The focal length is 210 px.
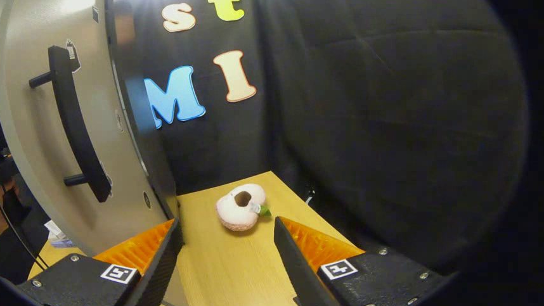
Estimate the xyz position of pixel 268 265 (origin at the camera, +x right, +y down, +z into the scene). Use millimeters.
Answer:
(11, 346, 473)

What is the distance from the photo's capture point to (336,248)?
0.106m

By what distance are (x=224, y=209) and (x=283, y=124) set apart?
0.638 m

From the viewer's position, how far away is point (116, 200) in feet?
0.640

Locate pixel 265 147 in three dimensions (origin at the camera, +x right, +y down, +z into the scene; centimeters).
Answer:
(-3.1, -3.0, 106.7)

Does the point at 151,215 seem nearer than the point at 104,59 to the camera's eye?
No

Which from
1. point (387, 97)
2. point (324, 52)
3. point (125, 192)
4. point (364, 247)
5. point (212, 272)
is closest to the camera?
point (125, 192)

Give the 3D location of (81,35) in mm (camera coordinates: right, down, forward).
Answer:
(-251, -179, 132)

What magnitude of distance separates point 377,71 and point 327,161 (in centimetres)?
51.3

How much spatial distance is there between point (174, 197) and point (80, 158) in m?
0.583

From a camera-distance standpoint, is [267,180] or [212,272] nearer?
[212,272]

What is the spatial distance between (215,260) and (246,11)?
1341 mm

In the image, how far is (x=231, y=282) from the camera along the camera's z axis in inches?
16.34

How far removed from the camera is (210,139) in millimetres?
964

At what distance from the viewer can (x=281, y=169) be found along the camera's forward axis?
1.131m

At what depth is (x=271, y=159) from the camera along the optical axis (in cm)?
110.2

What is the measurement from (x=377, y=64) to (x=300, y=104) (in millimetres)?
450

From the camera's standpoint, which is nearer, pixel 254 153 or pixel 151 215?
pixel 151 215

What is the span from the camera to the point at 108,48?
0.866 ft

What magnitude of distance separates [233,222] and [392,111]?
0.681 meters

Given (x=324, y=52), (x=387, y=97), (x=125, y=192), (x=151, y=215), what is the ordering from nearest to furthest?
(x=125, y=192) → (x=151, y=215) → (x=387, y=97) → (x=324, y=52)

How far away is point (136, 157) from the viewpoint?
1.217 feet

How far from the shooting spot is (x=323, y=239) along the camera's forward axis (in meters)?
0.118
